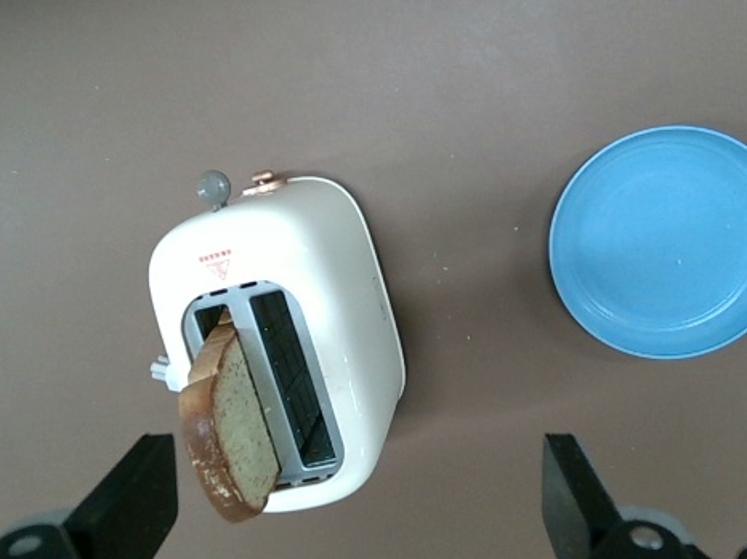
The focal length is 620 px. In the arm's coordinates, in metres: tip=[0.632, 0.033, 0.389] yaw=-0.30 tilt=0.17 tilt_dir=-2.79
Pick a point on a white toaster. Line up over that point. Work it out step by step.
White toaster: at (340, 285)
Going straight down, the gripper lands at: (450, 197)
Error right in the image ≈ -0.068 m
Error up in the image ≈ -0.041 m
Image right, in the arm's axes = (cos(yaw), sin(yaw)) = (cos(-0.30), sin(-0.30)) = (0.955, -0.296)
Image up, in the arm's axes = (-sin(yaw), cos(yaw)) = (0.296, 0.955)
Move = error right × image right + error up × image up = -0.068 × (0.955, -0.296) + (-0.041) × (0.296, 0.955) = (-0.077, -0.019) m
New position = tip + move = (0.632, 0.033) + (-0.077, -0.019) = (0.555, 0.014) m
Distance to move = √((-0.077)² + (-0.019)²) = 0.079 m
Lined up before the move (within 0.02 m)? 0.079 ≥ 0.02, so no
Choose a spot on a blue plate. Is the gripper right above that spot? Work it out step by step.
Blue plate: at (672, 241)
Going straight down, the gripper lands at: (450, 197)
Error right in the image ≈ 0.191 m
Error up in the image ≈ -0.036 m
Image right, in the arm's axes = (cos(yaw), sin(yaw)) = (cos(-0.30), sin(-0.30)) = (0.955, -0.296)
Image up, in the arm's axes = (-sin(yaw), cos(yaw)) = (0.296, 0.955)
Move = error right × image right + error up × image up = 0.191 × (0.955, -0.296) + (-0.036) × (0.296, 0.955) = (0.172, -0.091) m
New position = tip + move = (0.632, 0.033) + (0.172, -0.091) = (0.804, -0.058) m
Distance to move = √(0.172² + (-0.091)²) = 0.195 m
Lined up (within 0.02 m)? 0.195 ≥ 0.02, so no
